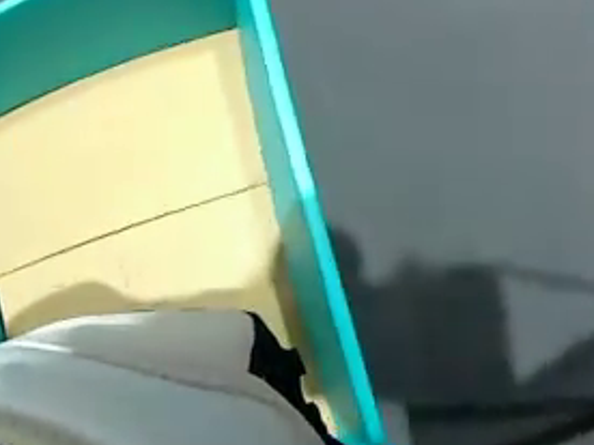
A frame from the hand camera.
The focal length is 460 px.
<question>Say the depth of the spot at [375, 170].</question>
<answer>367mm</answer>
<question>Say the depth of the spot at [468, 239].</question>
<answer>364mm</answer>
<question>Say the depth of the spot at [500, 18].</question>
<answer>388mm</answer>
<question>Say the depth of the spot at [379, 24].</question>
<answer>381mm</answer>
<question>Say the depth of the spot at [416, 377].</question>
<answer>351mm</answer>
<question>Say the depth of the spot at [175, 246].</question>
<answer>351mm</answer>
